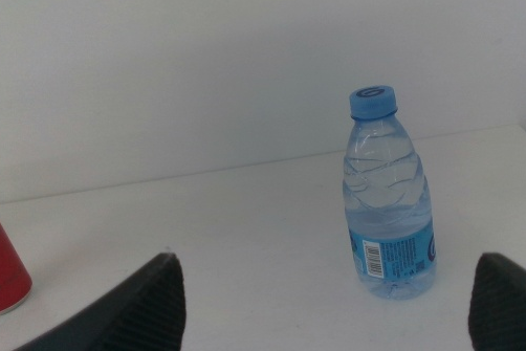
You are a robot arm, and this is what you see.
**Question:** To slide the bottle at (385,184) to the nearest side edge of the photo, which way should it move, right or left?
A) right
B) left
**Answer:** A) right

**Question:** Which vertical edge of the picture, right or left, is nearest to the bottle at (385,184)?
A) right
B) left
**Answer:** A) right

